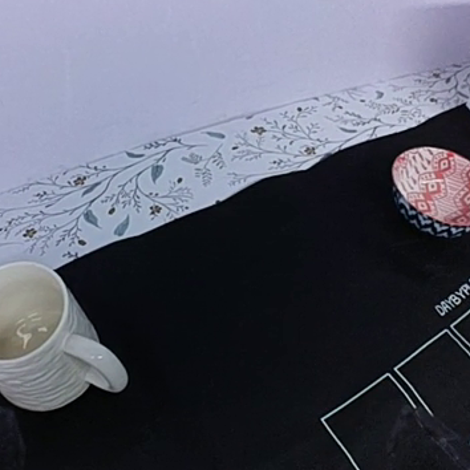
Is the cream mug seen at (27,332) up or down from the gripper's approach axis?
down

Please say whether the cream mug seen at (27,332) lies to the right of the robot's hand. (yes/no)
no

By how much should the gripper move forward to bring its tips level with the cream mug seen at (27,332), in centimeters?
about 22.0 cm

